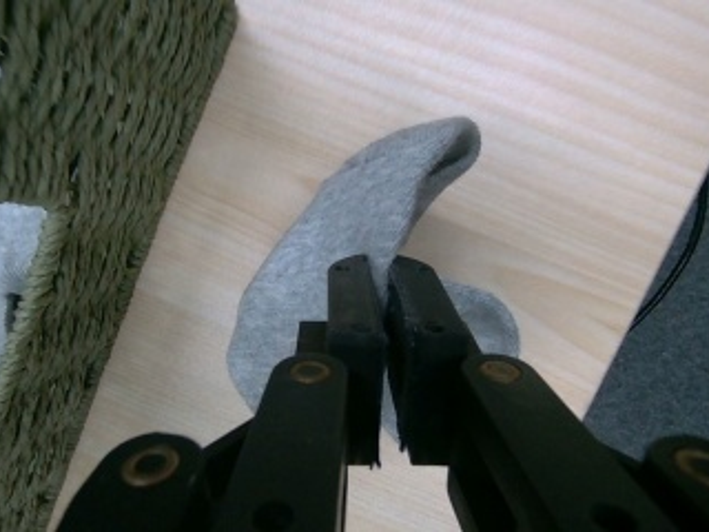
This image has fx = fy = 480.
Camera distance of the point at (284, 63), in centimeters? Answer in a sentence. Looking through the camera, the point at (284, 63) is about 18.9 cm away.
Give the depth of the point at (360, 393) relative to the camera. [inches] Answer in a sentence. The z-distance from the camera to the point at (360, 393) is 3.1 in.
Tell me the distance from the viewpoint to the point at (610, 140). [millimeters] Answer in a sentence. The point at (610, 140) lies at roughly 190 mm from the camera.
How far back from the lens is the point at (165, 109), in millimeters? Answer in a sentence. In this image, the depth of the point at (165, 109) is roughly 161 mm.
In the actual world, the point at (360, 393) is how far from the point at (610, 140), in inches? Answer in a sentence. A string stretched from the point at (360, 393) to the point at (610, 140) would measure 6.4 in.
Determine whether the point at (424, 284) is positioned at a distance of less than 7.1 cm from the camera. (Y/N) N
